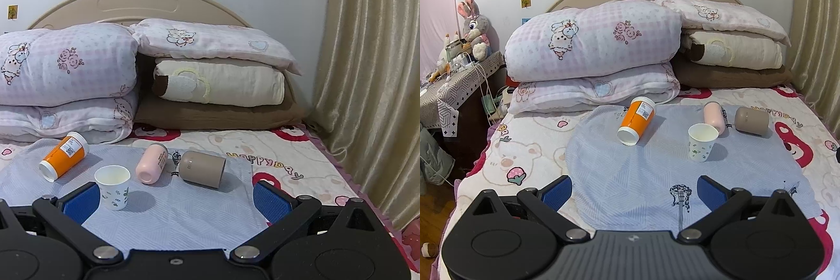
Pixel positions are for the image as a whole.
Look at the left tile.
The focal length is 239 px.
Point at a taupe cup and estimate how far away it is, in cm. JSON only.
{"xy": [202, 168], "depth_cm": 55.4}
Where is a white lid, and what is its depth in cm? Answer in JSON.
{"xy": [80, 141], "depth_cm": 60.6}
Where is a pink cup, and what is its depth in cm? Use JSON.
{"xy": [151, 167], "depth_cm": 56.1}
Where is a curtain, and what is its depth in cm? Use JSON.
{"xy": [374, 67], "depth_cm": 80.5}
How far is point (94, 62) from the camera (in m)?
0.647
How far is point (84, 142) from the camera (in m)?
0.614
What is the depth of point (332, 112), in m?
1.168
